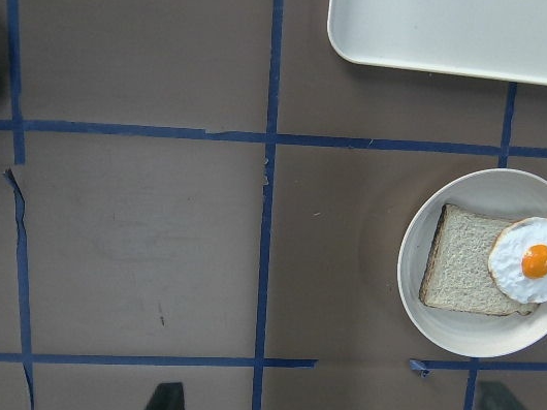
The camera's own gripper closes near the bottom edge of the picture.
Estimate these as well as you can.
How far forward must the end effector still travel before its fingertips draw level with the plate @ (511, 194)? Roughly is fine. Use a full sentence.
The along-axis distance from the fingertips to the plate @ (511, 194) works out to 13 inches.

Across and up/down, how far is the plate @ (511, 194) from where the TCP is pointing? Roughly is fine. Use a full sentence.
In the plane at right angles to the fingers, the tool must move to align with the plate @ (511, 194) by 8 inches to the right and 2 inches up.

